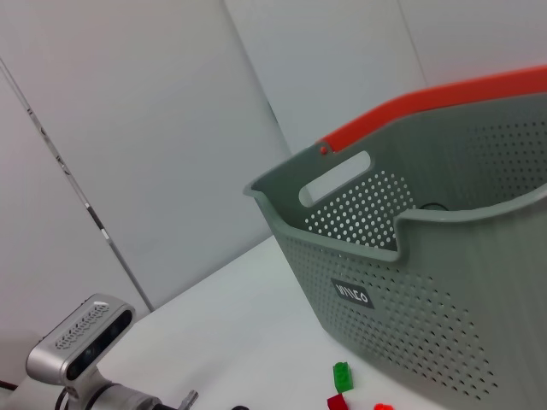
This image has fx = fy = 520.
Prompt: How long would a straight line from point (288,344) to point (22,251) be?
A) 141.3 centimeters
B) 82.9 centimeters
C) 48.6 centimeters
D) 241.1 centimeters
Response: C

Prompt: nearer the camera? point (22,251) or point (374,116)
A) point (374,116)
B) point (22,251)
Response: A

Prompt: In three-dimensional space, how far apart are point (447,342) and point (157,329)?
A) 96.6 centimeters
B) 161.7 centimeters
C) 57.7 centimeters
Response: C

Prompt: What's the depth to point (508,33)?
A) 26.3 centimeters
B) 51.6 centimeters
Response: B

